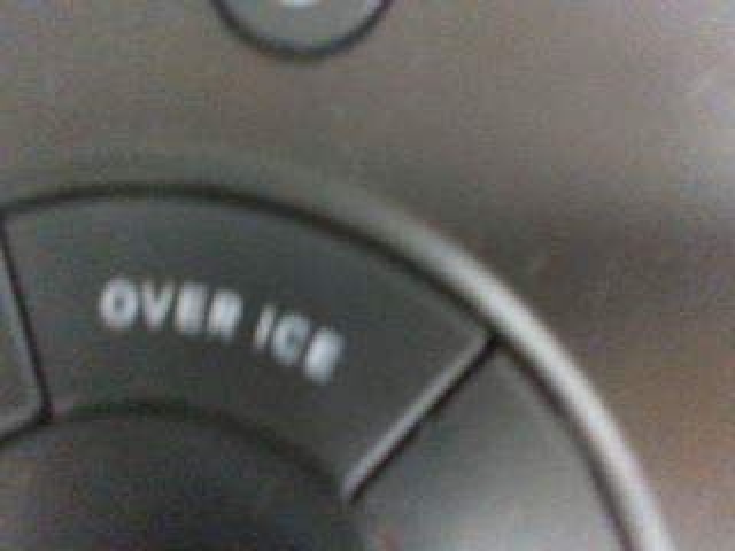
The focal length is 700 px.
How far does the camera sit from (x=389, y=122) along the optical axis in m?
0.045

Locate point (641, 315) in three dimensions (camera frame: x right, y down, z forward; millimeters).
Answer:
(16, 3, 44)

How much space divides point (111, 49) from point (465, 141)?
0.078 feet

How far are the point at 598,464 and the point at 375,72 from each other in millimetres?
28

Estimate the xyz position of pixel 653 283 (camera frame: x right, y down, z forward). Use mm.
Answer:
(17, 1, 44)

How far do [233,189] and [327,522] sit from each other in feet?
0.072

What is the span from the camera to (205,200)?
4.5cm

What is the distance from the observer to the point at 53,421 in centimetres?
4.6

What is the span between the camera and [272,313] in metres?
0.045

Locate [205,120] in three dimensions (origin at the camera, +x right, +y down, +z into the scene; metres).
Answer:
(-0.011, -0.010, 0.046)

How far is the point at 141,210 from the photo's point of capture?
45 millimetres

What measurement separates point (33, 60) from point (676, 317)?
0.146ft

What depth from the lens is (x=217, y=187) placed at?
4.5 centimetres

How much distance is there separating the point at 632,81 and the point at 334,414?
2.8 centimetres

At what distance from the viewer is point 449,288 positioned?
0.044m

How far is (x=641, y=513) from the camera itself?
4.3cm

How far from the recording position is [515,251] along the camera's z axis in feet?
0.144
